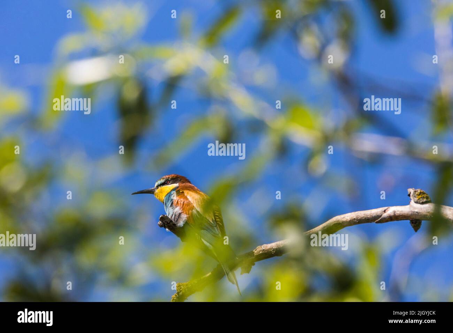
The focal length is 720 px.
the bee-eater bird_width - 7 cm
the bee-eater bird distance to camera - 119 cm
